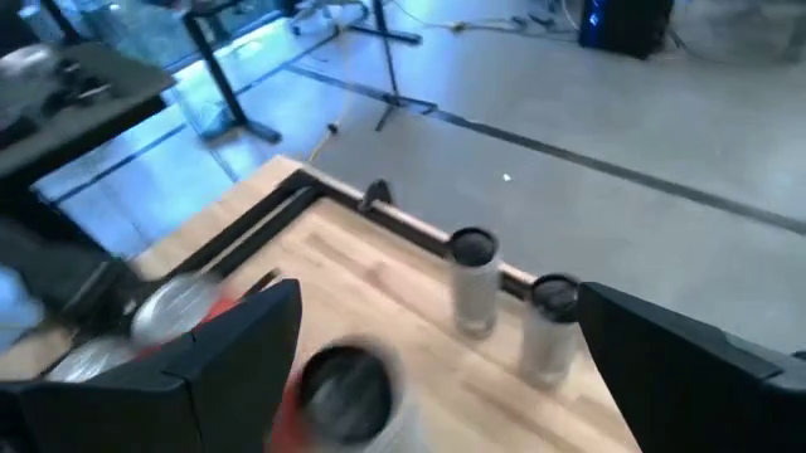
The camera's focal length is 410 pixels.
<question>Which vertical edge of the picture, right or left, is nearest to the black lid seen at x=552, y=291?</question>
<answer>right</answer>
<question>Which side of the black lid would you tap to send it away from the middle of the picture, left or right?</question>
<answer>left</answer>
